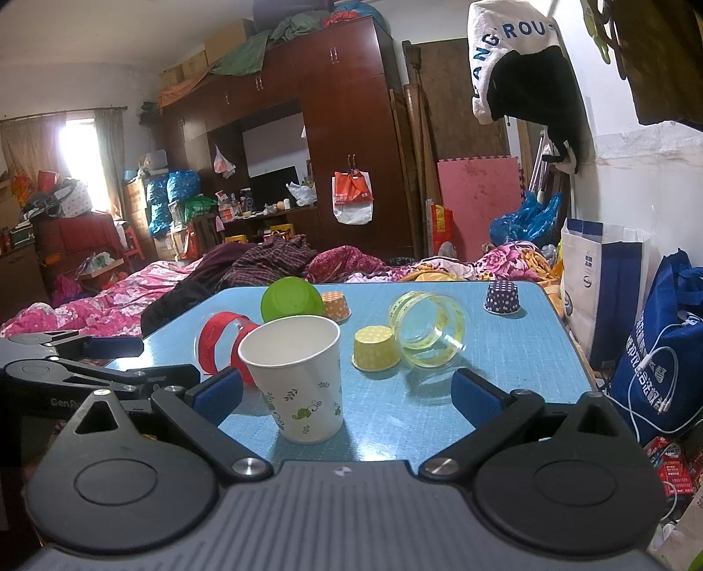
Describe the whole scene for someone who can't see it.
A black gripper with blue pads faces a light blue table holding several cups and small cup-shaped items in a cluttered room. Behind the table is a heap of patterned bedding and clothes, with a large dark brown cabinet along the back wall. Bags sit on the floor to the right, and a bright curtained window is on the left.
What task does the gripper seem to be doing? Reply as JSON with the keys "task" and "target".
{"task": "reaching in to grasp or move a cup on a table", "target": "white paper cup with a leafy print"}
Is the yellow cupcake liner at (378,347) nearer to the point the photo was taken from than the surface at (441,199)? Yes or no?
Yes
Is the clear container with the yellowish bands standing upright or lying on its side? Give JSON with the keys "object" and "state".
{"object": "clear container with yellowish bands", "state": "lying on its side"}
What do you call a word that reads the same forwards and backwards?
A palindrome
